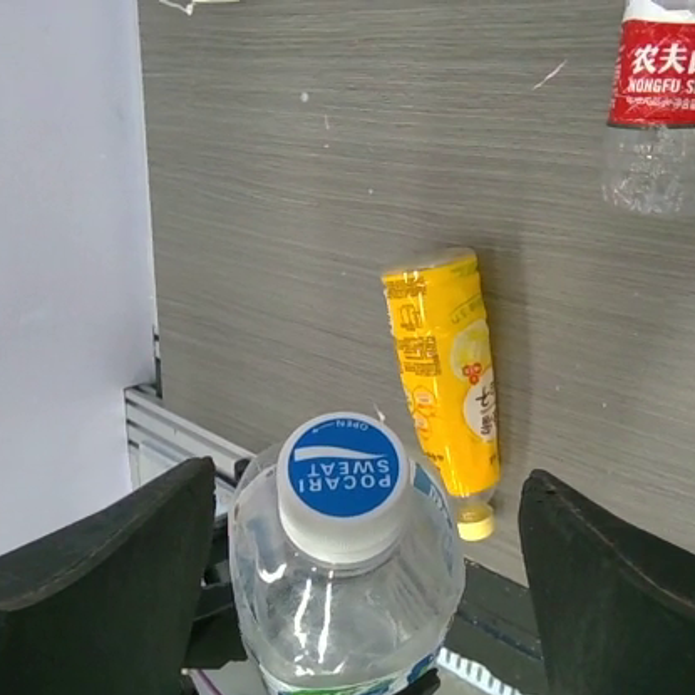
Suppose someone pokes the red label at column 680, row 71 so it slides right in the picture; does it go away from the centre or toward the centre of the frame?
Away from the centre.
If an outpainting tool extended the scene outward past the red label at column 680, row 71, away from the blue-white label at column 342, row 461, which border would grow, left or right?
Right.
Turn the image a quarter turn counterclockwise. Which of the red label at column 680, row 71 or the blue-white label at column 342, row 461 would then be further right?
The blue-white label.
Considering only the red label at column 680, row 71 and the blue-white label at column 342, row 461, is the red label at column 680, row 71 in the background or the foreground?
The background.
With +z pointing forward from the camera, does the blue-white label at column 342, row 461 have the lesser z coordinate compared with the yellow bottle at column 434, row 300?
Yes.
